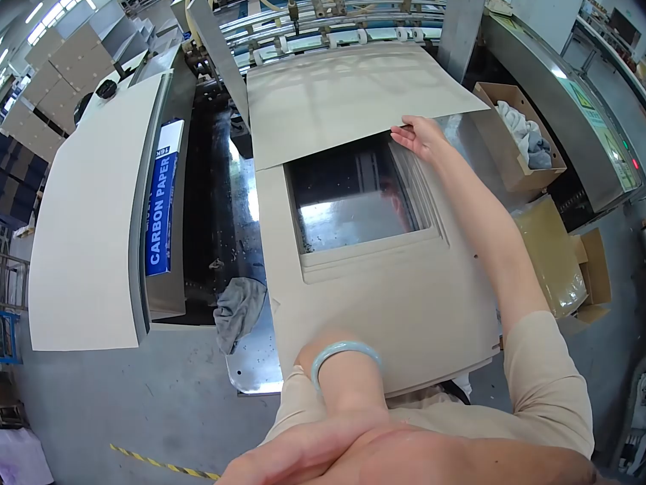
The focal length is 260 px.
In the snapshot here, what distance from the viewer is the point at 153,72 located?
0.45 metres

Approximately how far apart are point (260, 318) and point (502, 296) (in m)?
0.42

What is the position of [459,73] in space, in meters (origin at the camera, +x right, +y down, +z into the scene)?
(0.352, -0.426, 0.497)

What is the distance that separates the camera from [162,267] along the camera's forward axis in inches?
10.61

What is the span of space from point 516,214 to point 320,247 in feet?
1.44

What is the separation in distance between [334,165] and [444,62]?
436mm

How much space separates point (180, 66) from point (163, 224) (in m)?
0.51

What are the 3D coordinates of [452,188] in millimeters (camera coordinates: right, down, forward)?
(202, -83, 367)

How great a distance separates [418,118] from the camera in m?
0.40

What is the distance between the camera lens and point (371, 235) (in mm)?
641

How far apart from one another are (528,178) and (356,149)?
45.0cm

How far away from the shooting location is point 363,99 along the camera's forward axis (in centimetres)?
48.8

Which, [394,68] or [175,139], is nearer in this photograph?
[175,139]

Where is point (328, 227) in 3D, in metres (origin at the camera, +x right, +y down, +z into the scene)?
(0.011, -0.031, 0.536)

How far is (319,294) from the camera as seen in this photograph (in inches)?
15.38

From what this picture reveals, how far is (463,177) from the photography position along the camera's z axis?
1.125ft

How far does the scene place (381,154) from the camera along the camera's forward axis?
0.66m

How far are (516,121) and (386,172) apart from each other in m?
0.36

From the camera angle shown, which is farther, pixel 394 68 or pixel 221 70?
pixel 394 68

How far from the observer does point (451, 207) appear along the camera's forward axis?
386mm
